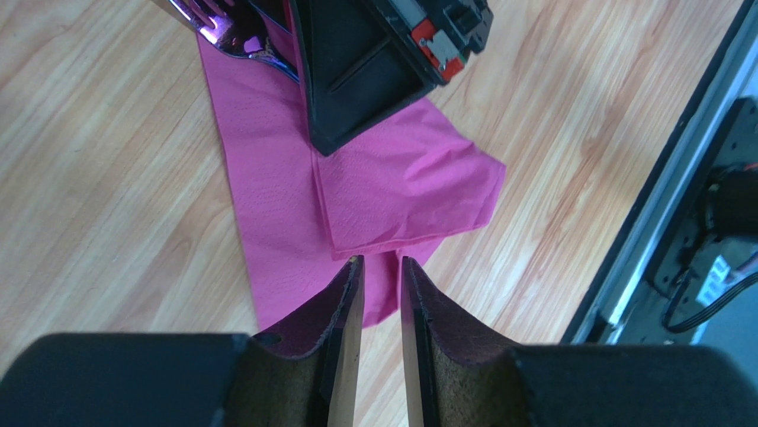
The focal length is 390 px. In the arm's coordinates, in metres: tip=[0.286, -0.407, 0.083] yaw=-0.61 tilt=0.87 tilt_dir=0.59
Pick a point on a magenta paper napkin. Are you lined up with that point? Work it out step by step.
Magenta paper napkin: at (372, 202)
Where the gripper would land if it went straight down: (335, 241)
Offset right in the image ~ 0.022 m
Offset up in the image ~ 0.020 m
Image right, in the arm's axes = (cos(yaw), sin(yaw)) = (cos(-0.61), sin(-0.61)) = (0.820, -0.573)
Image up, in the arm's axes = (-sin(yaw), cos(yaw)) = (0.573, 0.820)
Move = offset right * image right + offset up * image up = 0.022 * (0.820, -0.573) + 0.020 * (0.573, 0.820) = (0.029, 0.004) m
Goal = tip + move = (0.286, -0.407) + (0.029, 0.004) = (0.315, -0.403) m
Distance to move = sqrt(0.029**2 + 0.004**2) = 0.029 m
Lined up (within 0.02 m)? 0.029 >= 0.02, so no
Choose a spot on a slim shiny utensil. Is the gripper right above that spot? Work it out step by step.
Slim shiny utensil: at (225, 19)
Where the gripper would land if it went straight down: (335, 241)
Offset right in the image ~ -0.053 m
Offset up in the image ~ 0.107 m
Image right, in the arm's axes = (cos(yaw), sin(yaw)) = (cos(-0.61), sin(-0.61)) = (0.820, -0.573)
Image up, in the arm's axes = (-sin(yaw), cos(yaw)) = (0.573, 0.820)
Move = offset right * image right + offset up * image up = -0.053 * (0.820, -0.573) + 0.107 * (0.573, 0.820) = (0.018, 0.118) m
Goal = tip + move = (0.286, -0.407) + (0.018, 0.118) = (0.304, -0.289) m
Distance to move = sqrt(0.018**2 + 0.118**2) = 0.119 m
Lined up (within 0.02 m)? 0.119 >= 0.02, so no
